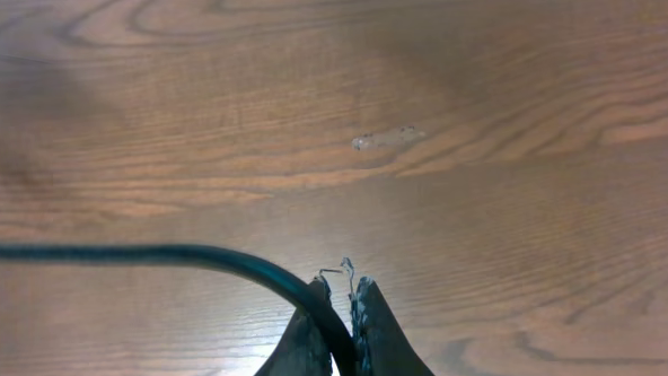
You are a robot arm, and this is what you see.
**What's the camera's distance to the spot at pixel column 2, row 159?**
17.9 in

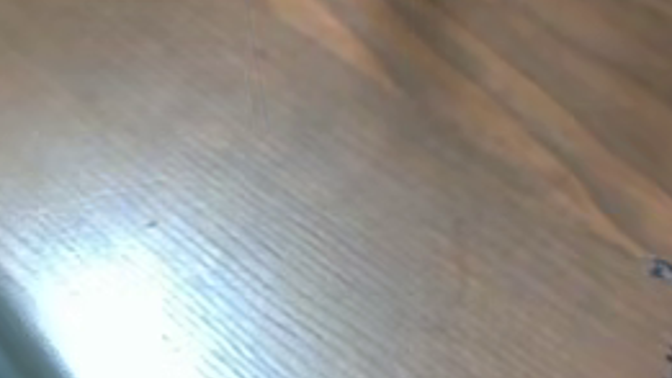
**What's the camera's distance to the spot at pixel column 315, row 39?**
13.0 in

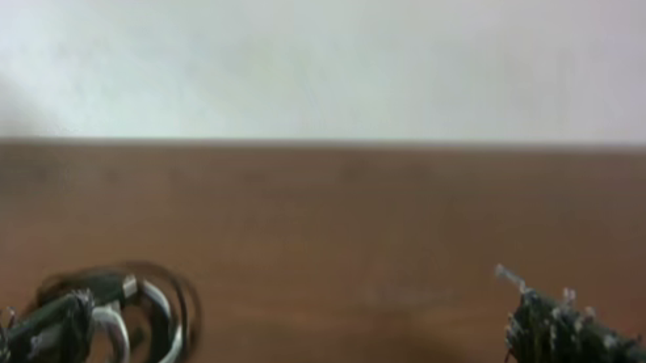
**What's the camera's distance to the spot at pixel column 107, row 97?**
25.0 in

